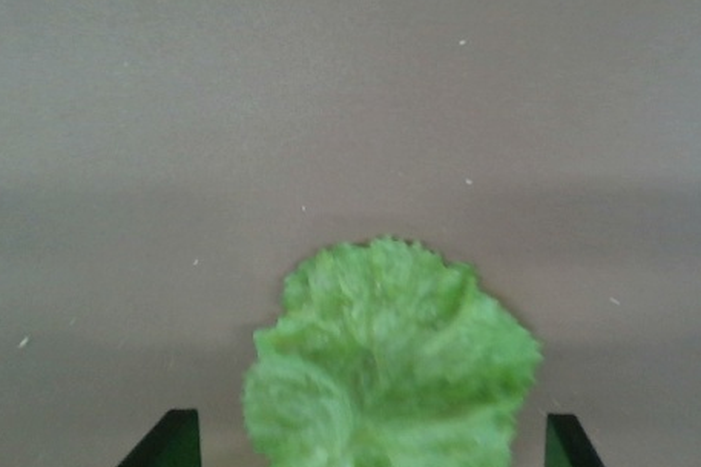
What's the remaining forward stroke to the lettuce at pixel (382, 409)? 8.4 centimeters.
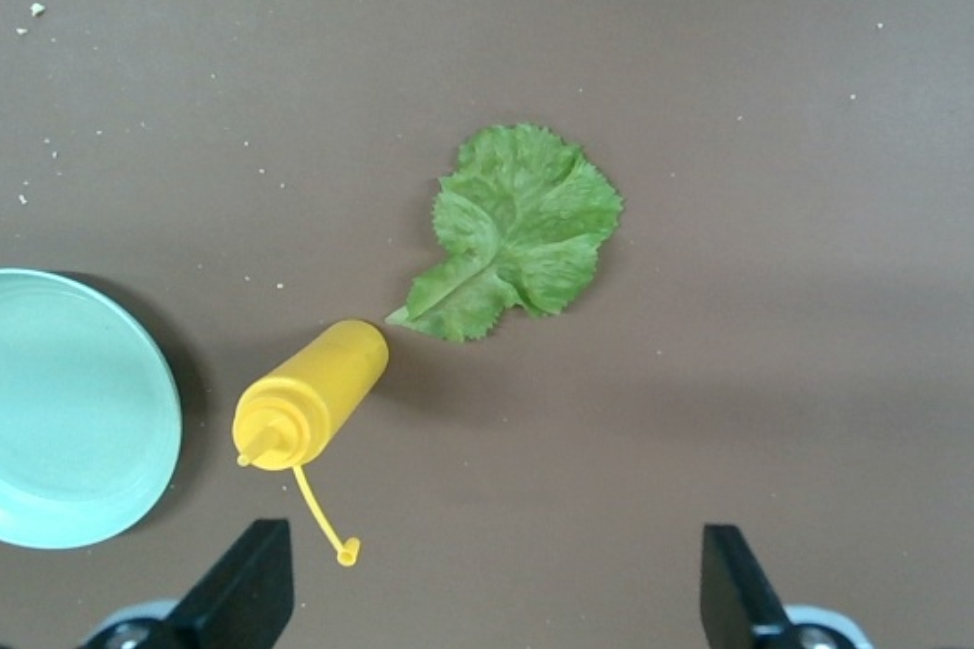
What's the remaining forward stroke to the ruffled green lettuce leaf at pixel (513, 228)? 30.6 centimeters.
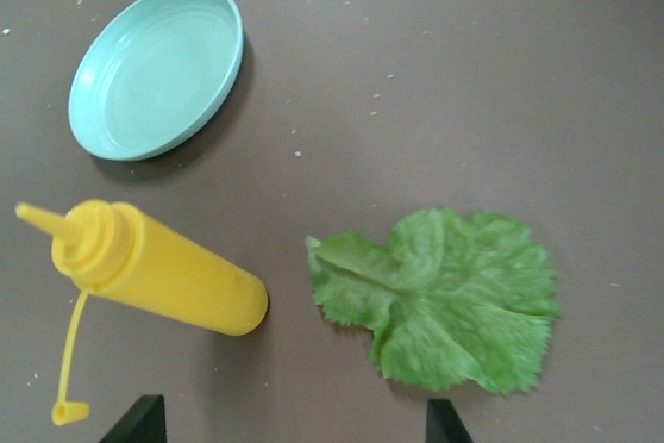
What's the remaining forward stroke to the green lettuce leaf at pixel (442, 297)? 12.8 centimeters.
